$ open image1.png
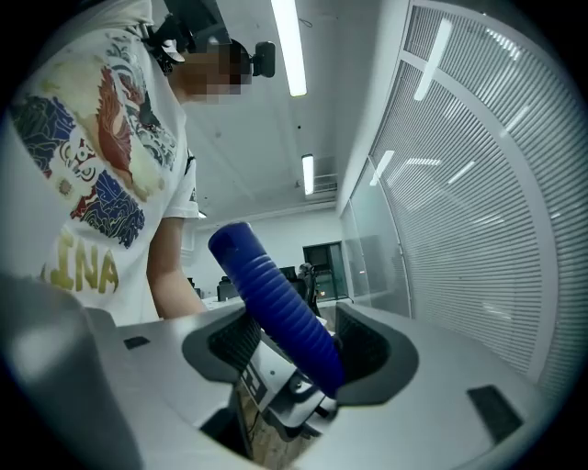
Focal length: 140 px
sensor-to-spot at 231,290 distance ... 2.07 m
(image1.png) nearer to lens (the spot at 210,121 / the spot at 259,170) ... the spot at 210,121
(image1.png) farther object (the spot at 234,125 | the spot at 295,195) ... the spot at 295,195
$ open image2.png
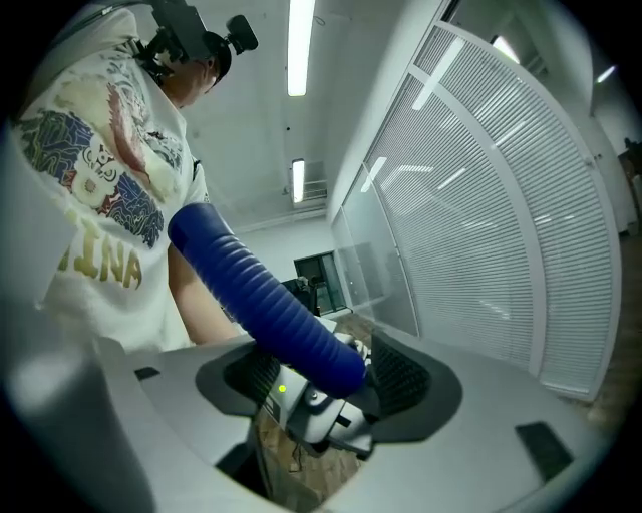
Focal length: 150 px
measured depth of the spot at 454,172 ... 0.77 m
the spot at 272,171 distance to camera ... 3.05 m
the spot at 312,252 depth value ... 4.31 m
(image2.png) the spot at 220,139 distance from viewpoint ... 1.88 m
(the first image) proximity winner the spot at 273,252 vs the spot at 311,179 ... the spot at 311,179
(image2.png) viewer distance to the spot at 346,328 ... 2.90 m
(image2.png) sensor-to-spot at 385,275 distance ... 2.02 m
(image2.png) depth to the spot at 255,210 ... 4.09 m
